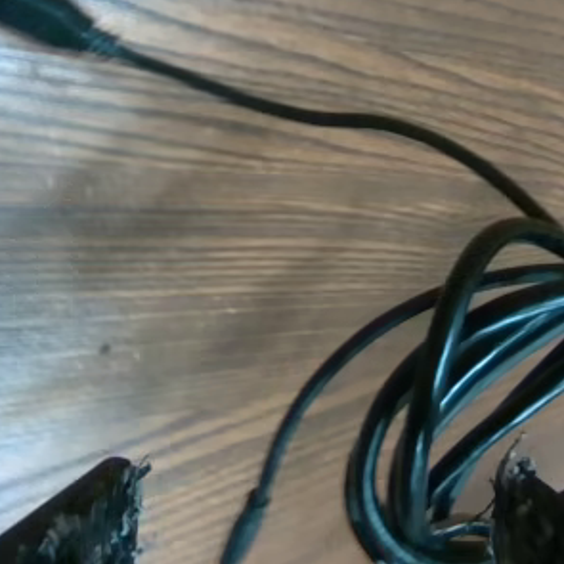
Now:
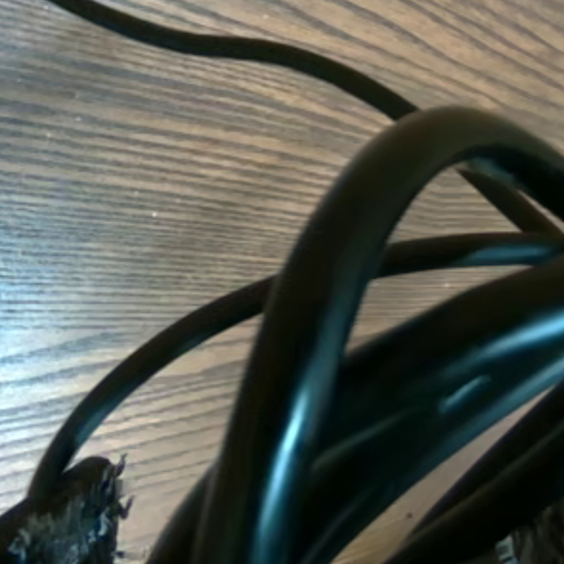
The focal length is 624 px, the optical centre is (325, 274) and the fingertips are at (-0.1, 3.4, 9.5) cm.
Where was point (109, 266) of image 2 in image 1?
[201, 356]
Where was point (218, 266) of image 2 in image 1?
[282, 343]
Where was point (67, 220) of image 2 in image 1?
[170, 326]
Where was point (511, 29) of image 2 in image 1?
[481, 119]
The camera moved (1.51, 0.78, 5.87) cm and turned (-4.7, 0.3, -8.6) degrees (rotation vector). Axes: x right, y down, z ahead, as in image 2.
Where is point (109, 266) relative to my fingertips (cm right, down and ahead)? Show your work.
Same point in image 1: (201, 356)
Lens distortion: small
Corrected for the turn = (201, 356) rotated by (4.7, -0.3, 8.6) degrees = (191, 285)
Disparity in x = 191 − 109 = 82 px
Pixels from centre = 191 − 325 = -134 px
Depth = (focal length × move right − pixels from centre × move ahead) / disparity = (624 × 1.51 − (-134) × 5.87) / 82 = (942.24 − (-786.58)) / 82 = 1728.82 / 82 = 21.1 cm
Right of the camera = (x − centre x) × depth / focal length = (109 − 325) × 21.1 / 624 = -7.3 cm
Down from the camera = (y − centre y) × depth / focal length = (266 − 274) × 21.1 / 624 = -0.3 cm
From the fingertips = (right, down, depth) − fingertips = (-7.3, -0.3, 21.1) − (-0.1, 3.4, 9.5) = (-7.2, -3.7, 11.6) cm
Between the fingers? no
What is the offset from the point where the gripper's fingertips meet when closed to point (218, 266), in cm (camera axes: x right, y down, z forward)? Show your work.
Same point in image 1: (282, 343)
Lens distortion: small
Corrected for the turn = (282, 343) rotated by (4.7, -0.3, 8.6) degrees = (273, 284)
Disparity in x = 273 − 218 = 55 px
Pixels from centre = 273 − 325 = -52 px
Depth = (focal length × move right − pixels from centre × move ahead) / disparity = (624 × 1.51 − (-52) × 5.87) / 55 = (942.24 − (-305.24)) / 55 = 1247.48 / 55 = 22.7 cm
Right of the camera = (x − centre x) × depth / focal length = (218 − 325) × 22.7 / 624 = -3.9 cm
Down from the camera = (y − centre y) × depth / focal length = (266 − 274) × 22.7 / 624 = -0.3 cm
From the fingertips = (right, down, depth) − fingertips = (-3.9, -0.3, 22.7) − (-0.1, 3.4, 9.5) = (-3.8, -3.7, 13.2) cm
Between the fingers? no
